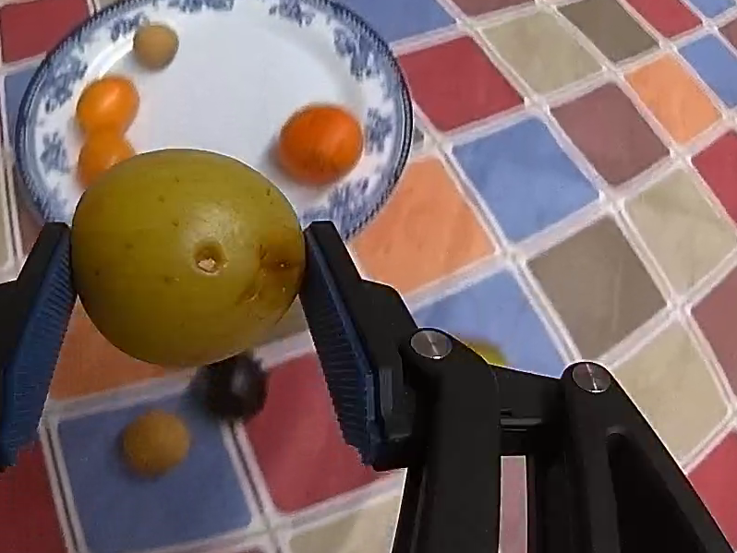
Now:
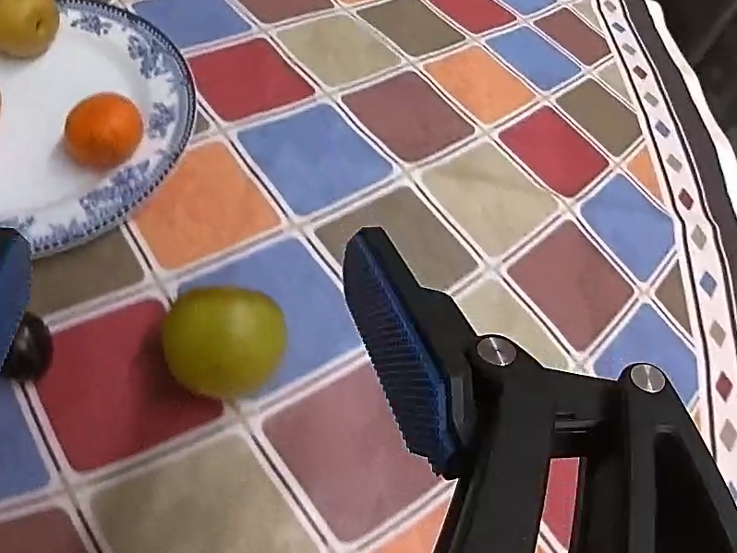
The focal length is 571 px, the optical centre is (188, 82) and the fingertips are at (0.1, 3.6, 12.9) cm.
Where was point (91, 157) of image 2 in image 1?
[308, 172]
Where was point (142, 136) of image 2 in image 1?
[361, 150]
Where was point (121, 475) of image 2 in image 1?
[323, 518]
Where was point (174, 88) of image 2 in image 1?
[388, 93]
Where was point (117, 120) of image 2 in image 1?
[340, 134]
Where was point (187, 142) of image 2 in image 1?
[406, 158]
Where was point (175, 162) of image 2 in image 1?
[396, 181]
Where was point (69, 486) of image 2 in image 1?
[271, 527]
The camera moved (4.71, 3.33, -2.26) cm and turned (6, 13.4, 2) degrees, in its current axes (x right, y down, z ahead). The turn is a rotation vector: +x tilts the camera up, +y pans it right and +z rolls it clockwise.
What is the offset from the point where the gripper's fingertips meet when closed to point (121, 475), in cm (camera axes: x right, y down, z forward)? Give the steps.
Same point in image 1: (323, 518)
Lens distortion: too large to triangulate
Estimated depth: about 18.5 cm
Right of the camera: about -2.6 cm
Down from the camera: about 15.5 cm
Offset = (right, down, depth) - fingertips = (-2.6, 15.5, 18.5) - (0.1, 3.6, 12.9) = (-2.7, 11.9, 5.6) cm
Is that point where the fingertips would close? no
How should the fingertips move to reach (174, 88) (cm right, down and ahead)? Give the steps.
Same point in image 1: (388, 93)
Lens distortion: too large to triangulate
Estimated depth: about 34.0 cm
Right of the camera = (x - centre x) * depth / focal length = (174 - 188) * 34.0 / 571 = -0.8 cm
Down from the camera = (y - centre y) * depth / focal length = (88 - 82) * 34.0 / 571 = 0.4 cm
Offset = (right, down, depth) - fingertips = (-0.8, 0.4, 34.0) - (0.1, 3.6, 12.9) = (-0.9, -3.2, 21.1) cm
Is that point where the fingertips would close? no
